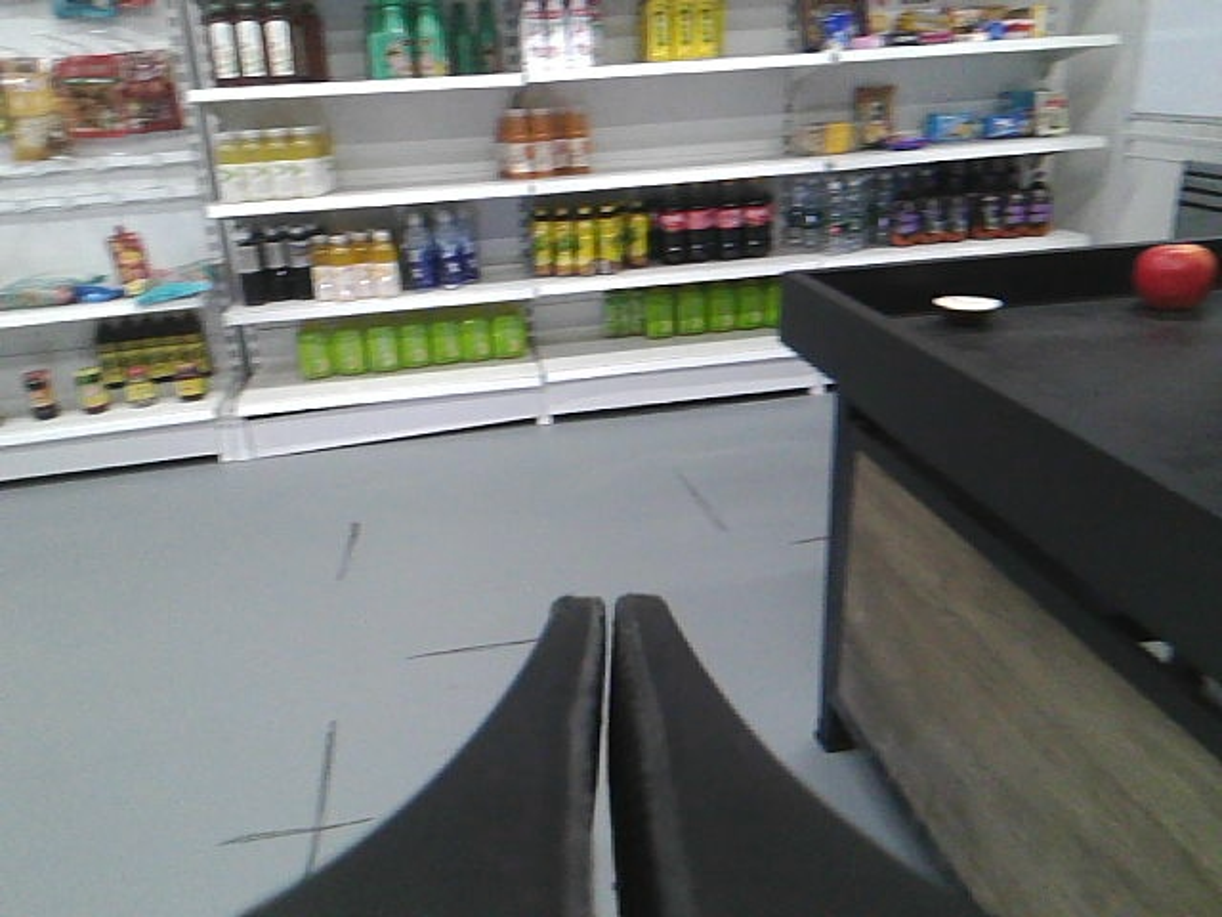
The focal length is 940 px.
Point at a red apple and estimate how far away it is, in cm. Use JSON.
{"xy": [1173, 276], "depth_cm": 123.9}
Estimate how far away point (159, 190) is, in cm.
287.8
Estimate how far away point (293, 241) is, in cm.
276.7
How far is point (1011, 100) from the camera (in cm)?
313.7
